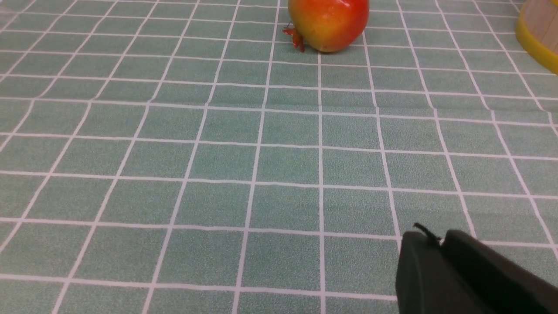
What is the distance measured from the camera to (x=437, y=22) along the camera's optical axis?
467 mm

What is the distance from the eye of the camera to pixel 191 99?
351mm

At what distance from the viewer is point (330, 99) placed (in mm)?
357

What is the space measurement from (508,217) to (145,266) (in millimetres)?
240

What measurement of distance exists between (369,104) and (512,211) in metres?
0.143

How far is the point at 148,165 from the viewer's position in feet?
0.962

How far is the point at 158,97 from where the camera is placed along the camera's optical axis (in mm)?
352

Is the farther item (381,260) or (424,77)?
(424,77)

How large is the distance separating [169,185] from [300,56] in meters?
0.204

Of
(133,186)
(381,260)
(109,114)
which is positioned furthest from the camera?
(109,114)

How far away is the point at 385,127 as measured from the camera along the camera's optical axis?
332 millimetres

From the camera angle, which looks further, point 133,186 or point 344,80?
point 344,80

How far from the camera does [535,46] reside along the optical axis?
1.343 feet

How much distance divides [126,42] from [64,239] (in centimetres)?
24.4

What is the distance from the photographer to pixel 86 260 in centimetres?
23.8

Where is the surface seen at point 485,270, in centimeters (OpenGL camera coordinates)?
(4.9, -2.6, -9.5)

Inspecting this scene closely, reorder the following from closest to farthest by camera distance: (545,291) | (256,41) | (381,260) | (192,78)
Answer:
(545,291)
(381,260)
(192,78)
(256,41)

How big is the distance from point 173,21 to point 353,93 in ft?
0.751

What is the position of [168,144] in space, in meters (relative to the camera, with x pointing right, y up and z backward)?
(-0.089, 0.014, -0.310)

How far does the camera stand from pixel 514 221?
26.8 cm

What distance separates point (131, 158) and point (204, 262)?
0.109 metres

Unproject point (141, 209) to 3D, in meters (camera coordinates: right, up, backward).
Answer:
(-0.095, -0.032, -0.265)

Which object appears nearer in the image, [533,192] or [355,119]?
[533,192]
